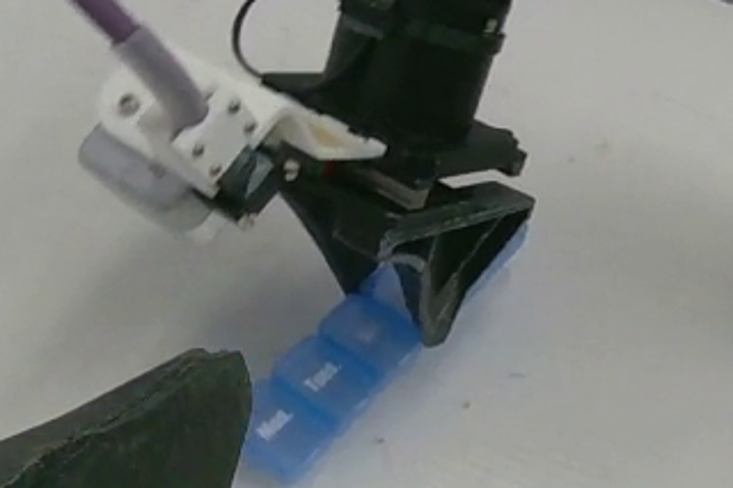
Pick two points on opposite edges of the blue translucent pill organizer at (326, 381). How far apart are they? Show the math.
Real span ≈ 4.0 cm
Opposite edges: (298, 344), (365, 411)
Span in pixels = √((365 − 298)² + (411 − 344)²) = 95 px
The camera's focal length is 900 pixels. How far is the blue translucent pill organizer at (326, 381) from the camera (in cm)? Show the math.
Distance from the camera = focal length × real span / span in pixels = 900 × 4.0 / 95 = 37.9 cm
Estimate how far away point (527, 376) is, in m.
0.42
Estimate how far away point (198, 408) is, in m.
0.13
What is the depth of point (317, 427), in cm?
35.6
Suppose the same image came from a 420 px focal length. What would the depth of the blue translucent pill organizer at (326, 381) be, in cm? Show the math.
Distance from the camera = focal length × real span / span in pixels = 420 × 4.0 / 95 = 17.7 cm
